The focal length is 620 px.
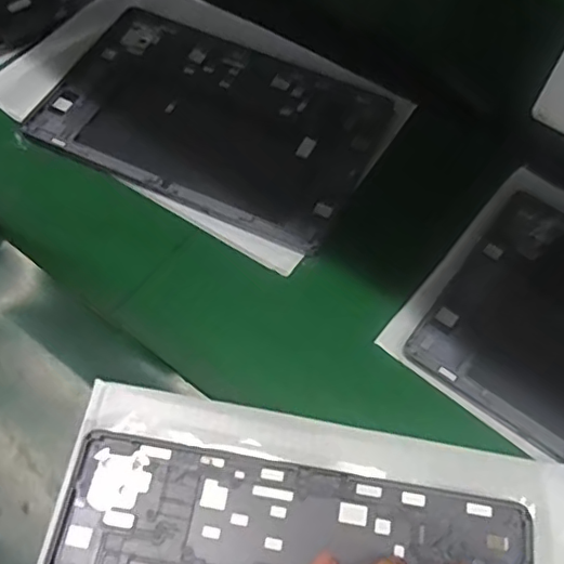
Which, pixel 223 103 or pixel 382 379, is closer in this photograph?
pixel 382 379

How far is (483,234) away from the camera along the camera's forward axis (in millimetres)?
446

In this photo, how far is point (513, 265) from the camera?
436 millimetres

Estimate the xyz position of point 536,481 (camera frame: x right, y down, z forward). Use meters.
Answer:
(0.147, 0.115, 0.358)

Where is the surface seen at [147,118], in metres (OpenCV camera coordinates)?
(-0.107, -0.130, 0.492)

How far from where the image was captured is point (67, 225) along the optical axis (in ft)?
1.411

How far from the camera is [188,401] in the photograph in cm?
37.1

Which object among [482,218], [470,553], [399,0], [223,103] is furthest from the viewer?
[399,0]

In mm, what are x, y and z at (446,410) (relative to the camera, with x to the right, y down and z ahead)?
(103, 81, 388)

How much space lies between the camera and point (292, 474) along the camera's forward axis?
35.2 cm

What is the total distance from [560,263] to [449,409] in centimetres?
14.0

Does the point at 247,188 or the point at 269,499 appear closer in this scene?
the point at 269,499

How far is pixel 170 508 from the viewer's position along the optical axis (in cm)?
34.1

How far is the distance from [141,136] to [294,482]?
28.4cm

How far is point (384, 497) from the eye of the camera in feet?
1.148

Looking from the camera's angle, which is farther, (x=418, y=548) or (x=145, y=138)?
(x=145, y=138)

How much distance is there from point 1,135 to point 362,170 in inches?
10.74

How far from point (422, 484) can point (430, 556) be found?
37 mm

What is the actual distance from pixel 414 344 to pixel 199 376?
0.141 m

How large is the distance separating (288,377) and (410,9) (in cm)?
59.9

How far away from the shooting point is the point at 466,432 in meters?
0.383

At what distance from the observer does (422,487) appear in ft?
1.152

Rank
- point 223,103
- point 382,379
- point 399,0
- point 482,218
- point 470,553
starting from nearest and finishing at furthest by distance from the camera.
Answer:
point 470,553, point 382,379, point 482,218, point 223,103, point 399,0
